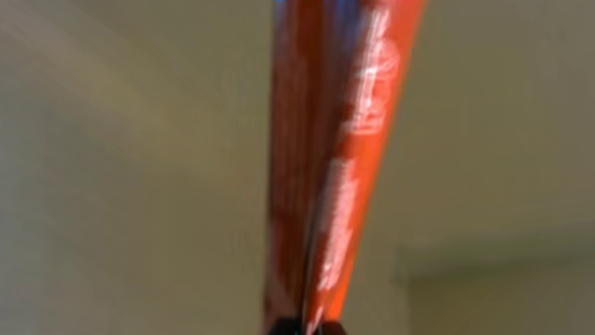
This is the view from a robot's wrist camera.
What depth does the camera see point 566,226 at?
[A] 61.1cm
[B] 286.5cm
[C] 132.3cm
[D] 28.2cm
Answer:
[A] 61.1cm
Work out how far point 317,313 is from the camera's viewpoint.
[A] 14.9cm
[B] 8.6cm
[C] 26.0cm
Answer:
[B] 8.6cm
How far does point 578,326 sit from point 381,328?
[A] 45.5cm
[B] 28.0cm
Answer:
[B] 28.0cm
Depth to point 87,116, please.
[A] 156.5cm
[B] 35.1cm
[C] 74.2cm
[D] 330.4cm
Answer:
[B] 35.1cm
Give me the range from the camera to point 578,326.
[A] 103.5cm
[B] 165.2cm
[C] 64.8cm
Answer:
[C] 64.8cm
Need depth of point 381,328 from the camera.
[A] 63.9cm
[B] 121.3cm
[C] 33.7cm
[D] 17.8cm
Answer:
[A] 63.9cm
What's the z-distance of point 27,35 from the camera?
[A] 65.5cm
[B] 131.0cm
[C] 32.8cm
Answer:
[C] 32.8cm
